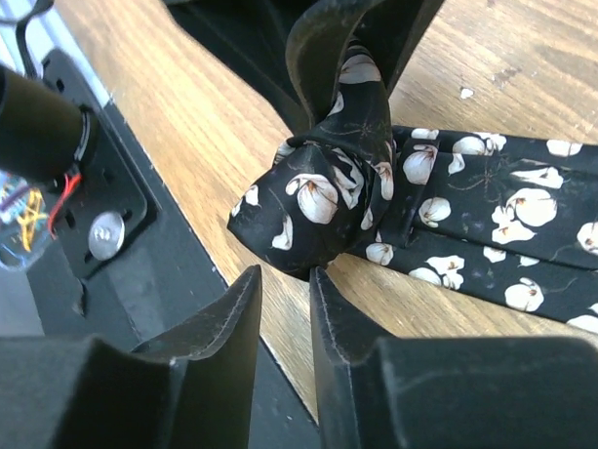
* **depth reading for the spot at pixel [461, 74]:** 6.8 inches
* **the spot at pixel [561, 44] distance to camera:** 6.3 inches
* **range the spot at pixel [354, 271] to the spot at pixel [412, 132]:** 2.7 inches
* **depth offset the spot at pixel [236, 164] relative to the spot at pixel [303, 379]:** 1.7 inches
